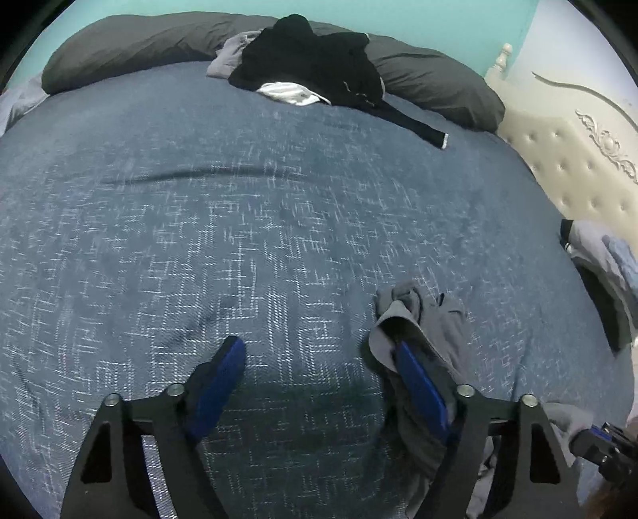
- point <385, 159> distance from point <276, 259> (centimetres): 24
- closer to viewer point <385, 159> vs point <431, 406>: point <431, 406>
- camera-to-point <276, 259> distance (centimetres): 15
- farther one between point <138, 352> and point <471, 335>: point <471, 335>
